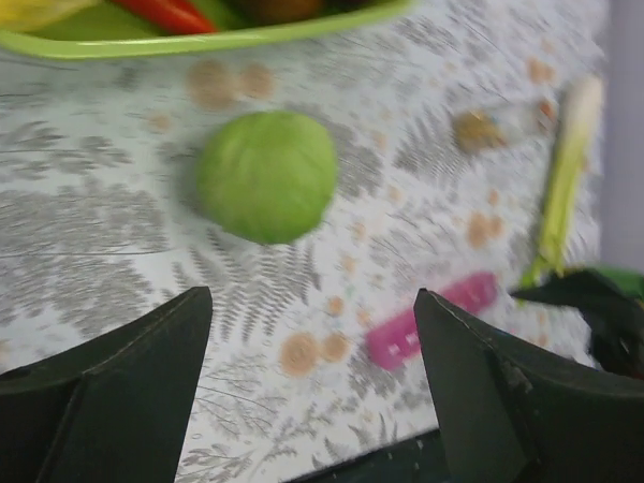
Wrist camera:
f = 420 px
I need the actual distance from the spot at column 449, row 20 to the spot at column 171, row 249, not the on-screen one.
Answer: ~41.1 cm.
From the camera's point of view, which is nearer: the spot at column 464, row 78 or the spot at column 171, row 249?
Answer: The spot at column 171, row 249.
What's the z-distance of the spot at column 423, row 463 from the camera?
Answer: ~49.0 cm.
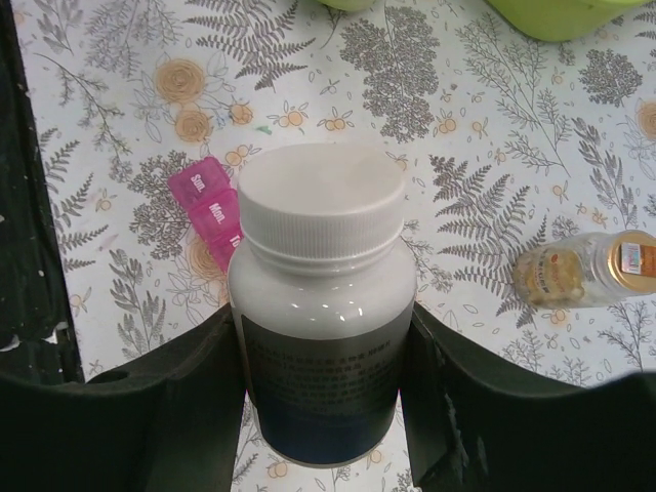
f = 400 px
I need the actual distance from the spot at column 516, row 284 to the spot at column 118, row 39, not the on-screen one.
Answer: ~37.9 cm.
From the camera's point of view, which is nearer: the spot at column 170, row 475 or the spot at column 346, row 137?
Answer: The spot at column 170, row 475.
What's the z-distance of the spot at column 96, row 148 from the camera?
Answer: ~30.8 cm.
